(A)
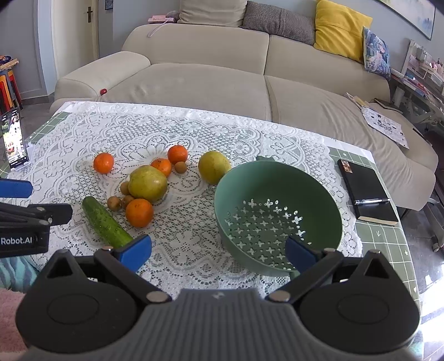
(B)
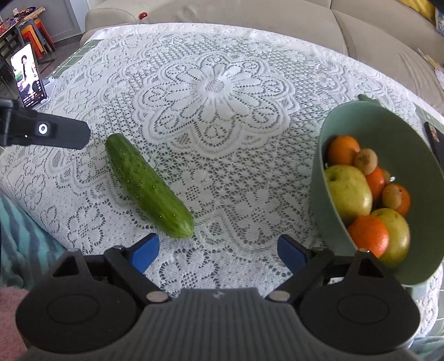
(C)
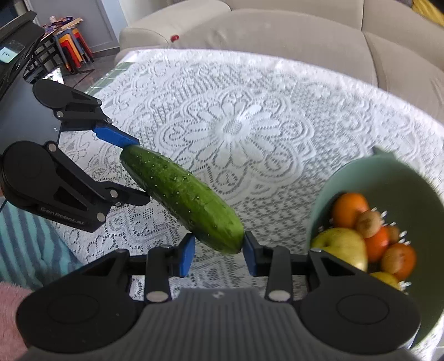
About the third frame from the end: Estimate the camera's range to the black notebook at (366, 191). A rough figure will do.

Close to 43 centimetres.

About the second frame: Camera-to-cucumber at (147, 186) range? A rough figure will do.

Looks like 19 centimetres.

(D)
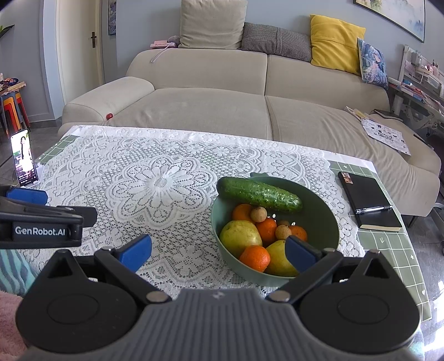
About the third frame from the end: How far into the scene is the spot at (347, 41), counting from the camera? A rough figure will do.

Estimated at 46 centimetres.

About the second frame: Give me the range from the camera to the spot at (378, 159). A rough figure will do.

Roughly 22 centimetres from the viewpoint.

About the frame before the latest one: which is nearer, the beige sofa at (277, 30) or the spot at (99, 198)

The spot at (99, 198) is closer.

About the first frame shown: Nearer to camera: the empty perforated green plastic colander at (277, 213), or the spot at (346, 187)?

Pretty sure it's the empty perforated green plastic colander at (277, 213).

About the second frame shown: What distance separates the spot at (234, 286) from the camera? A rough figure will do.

It's roughly 18 centimetres from the lens.

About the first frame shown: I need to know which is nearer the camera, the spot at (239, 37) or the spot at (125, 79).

The spot at (125, 79) is closer.

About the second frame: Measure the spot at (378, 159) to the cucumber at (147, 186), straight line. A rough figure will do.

About 29 centimetres, straight-line.

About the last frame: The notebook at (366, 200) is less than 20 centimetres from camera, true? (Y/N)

N.

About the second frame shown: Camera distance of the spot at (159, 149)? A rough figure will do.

It's 25 centimetres away.

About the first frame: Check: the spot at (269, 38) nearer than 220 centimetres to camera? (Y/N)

Y.

